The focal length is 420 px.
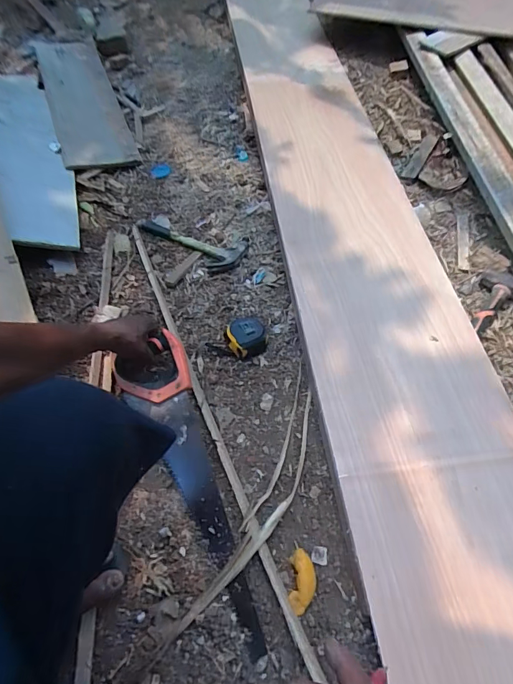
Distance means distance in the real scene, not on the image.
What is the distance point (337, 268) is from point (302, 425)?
0.353m

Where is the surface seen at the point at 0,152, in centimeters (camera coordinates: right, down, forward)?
(-67.8, -50.3, 110.8)

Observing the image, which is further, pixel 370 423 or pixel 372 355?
pixel 372 355

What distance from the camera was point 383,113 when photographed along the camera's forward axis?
49.27 inches

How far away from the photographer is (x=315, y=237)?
0.944m

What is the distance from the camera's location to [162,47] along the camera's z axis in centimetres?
165.2

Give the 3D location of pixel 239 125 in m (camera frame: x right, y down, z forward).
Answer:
(-0.053, -0.666, 1.286)

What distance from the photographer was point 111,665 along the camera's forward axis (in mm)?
554

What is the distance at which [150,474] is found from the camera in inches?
27.23

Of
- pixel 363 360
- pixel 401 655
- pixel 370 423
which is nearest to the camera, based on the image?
pixel 401 655

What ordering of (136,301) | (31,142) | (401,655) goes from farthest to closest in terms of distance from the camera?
(31,142), (136,301), (401,655)

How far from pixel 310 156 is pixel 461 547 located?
93.6cm

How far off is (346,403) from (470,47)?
3.824 ft

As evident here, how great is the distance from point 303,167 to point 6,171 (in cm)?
75.2

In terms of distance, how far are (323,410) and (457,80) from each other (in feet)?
3.556

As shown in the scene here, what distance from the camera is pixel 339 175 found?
105.3 centimetres

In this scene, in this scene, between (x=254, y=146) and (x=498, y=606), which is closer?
(x=498, y=606)

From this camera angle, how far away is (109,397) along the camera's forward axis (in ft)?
1.206

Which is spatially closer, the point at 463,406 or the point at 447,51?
the point at 463,406

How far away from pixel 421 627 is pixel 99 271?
871 millimetres

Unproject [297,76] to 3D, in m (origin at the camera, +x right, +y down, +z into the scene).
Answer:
(0.136, -0.869, 1.371)

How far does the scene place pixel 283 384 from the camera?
79.7 cm

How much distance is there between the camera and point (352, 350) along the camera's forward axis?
2.581 feet
